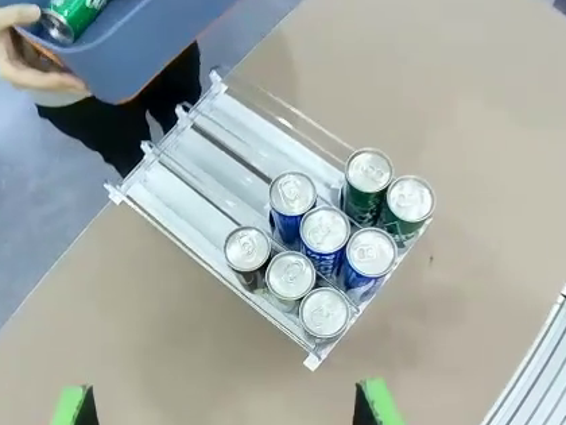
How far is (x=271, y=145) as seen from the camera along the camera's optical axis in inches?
27.17

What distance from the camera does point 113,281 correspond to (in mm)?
638

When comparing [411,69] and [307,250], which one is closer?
[307,250]

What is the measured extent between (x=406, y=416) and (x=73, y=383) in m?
0.445

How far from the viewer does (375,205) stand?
546 mm

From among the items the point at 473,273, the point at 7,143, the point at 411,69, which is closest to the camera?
the point at 473,273

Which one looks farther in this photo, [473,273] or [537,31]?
[537,31]

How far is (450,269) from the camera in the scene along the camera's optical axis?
62.2cm

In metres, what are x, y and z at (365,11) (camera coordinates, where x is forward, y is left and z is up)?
(0.775, -0.147, 0.341)

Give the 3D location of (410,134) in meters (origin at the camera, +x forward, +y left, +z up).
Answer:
(0.691, -0.187, 0.115)

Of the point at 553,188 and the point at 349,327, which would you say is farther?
the point at 553,188

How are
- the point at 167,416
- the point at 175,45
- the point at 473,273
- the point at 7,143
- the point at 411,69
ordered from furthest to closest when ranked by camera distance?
the point at 7,143 > the point at 411,69 > the point at 473,273 > the point at 167,416 > the point at 175,45

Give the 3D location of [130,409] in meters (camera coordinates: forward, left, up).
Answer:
(0.577, 0.197, -0.258)

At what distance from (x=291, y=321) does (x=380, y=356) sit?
0.403 ft

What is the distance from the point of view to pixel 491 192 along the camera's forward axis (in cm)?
65.5

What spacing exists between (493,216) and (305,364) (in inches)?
13.05

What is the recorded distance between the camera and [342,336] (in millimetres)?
600

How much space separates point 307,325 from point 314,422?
6.57 inches

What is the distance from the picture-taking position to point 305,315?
48.7 centimetres

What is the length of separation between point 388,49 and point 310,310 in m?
0.467

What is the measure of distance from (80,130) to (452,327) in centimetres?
73.2

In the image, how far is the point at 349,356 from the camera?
59.1 cm

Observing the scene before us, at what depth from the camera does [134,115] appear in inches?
35.62
